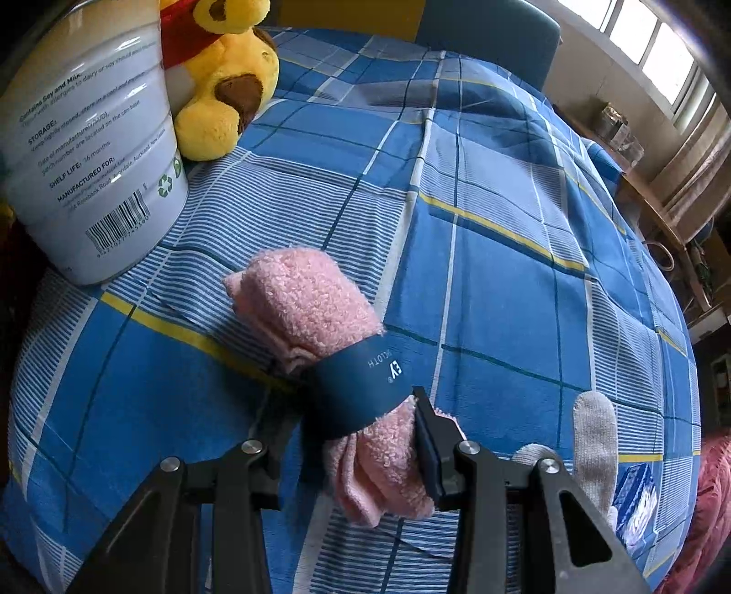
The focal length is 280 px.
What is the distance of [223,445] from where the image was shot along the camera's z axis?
10.4 cm

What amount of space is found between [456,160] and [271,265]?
225 millimetres

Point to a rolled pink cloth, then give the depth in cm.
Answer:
(311, 315), 9.8 cm

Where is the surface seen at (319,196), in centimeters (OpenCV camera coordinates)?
(-2.7, -8.4, 17.7)

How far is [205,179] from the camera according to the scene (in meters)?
0.17

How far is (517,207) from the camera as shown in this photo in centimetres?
21.3

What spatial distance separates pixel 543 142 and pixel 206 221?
38.0 centimetres

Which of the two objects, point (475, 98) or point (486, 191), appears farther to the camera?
point (475, 98)

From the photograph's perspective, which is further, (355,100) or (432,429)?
(355,100)

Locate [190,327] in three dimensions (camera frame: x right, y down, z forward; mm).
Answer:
(-85, 4, 123)

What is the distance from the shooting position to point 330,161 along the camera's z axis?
0.643 feet

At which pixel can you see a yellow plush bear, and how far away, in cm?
(229, 101), 13.7 cm

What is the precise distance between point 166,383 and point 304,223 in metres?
0.12

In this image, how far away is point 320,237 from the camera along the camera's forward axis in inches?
6.39

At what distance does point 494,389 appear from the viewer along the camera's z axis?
0.456 feet

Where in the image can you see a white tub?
(92, 137)

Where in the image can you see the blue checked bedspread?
[503,274]

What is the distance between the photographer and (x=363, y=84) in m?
0.34

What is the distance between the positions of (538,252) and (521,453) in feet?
0.52

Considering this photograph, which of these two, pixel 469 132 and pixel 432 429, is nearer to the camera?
pixel 432 429

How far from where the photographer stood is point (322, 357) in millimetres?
97
